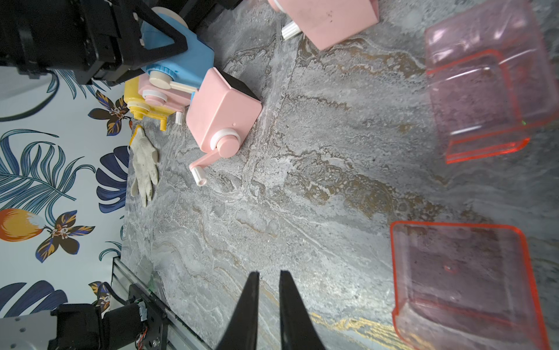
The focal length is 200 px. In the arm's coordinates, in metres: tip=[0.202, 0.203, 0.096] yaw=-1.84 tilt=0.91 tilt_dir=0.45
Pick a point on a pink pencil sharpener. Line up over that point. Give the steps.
Pink pencil sharpener: at (223, 115)
Where the gripper would land: (342, 253)
Error right in the image ≈ -0.106 m
Error up in the image ≈ 0.126 m
Image right, in the arm's axes = (cos(yaw), sin(yaw)) = (cos(-1.84), sin(-1.84)) = (-0.266, -0.964)
Image up, in the arm's axes = (-sin(yaw), cos(yaw)) = (0.964, -0.266)
Move = error right * image right + error up * image up = -0.106 * (-0.266, -0.964) + 0.126 * (0.964, -0.266) = (0.150, 0.069) m
Target = tip + move = (0.202, 0.203) + (0.150, 0.069) = (0.352, 0.272) m
Length of the move = sqrt(0.150^2 + 0.069^2) = 0.165 m
Lined up already (within 0.02 m)? 0.165 >= 0.02, so no
